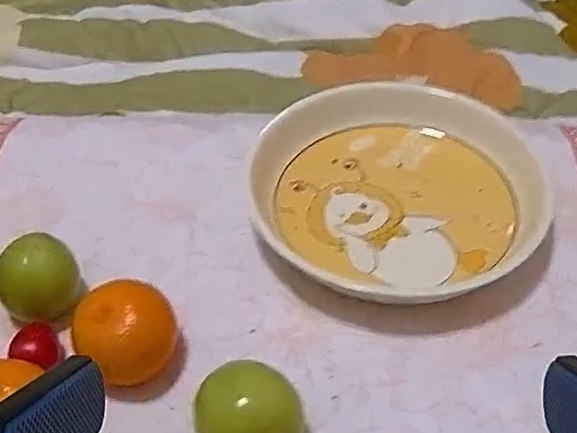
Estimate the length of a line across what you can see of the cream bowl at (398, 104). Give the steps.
Actual size ≈ 19.3 cm
Opposite edges: (250, 193), (550, 193)
Size in the image = 550 - 250 = 300 px
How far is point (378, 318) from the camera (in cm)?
39.5
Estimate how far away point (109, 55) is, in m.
0.927
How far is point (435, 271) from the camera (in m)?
0.415
